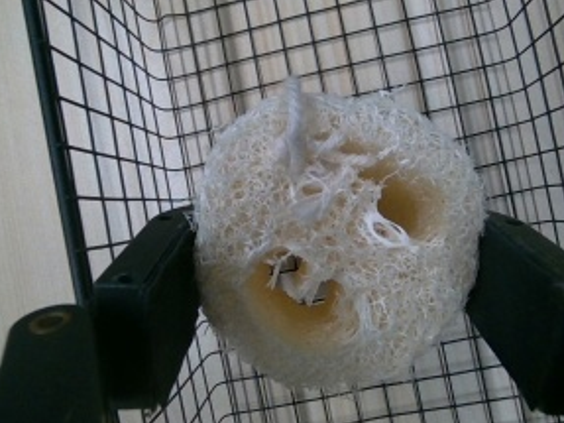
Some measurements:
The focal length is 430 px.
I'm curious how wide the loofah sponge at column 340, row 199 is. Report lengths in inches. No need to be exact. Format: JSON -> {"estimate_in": 2}
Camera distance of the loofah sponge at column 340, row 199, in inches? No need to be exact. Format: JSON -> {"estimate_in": 3}
